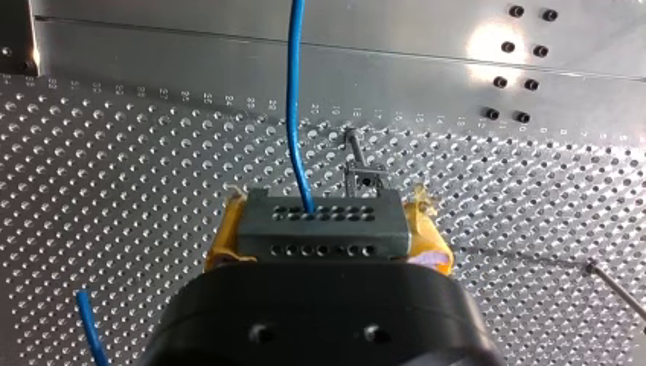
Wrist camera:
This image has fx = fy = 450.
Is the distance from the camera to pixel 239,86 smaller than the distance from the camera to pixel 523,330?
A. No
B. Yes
B
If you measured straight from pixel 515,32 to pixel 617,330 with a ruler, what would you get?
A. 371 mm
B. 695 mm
A
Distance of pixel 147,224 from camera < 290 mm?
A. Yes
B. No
B
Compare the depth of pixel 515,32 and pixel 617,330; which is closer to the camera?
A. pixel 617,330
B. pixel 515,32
B
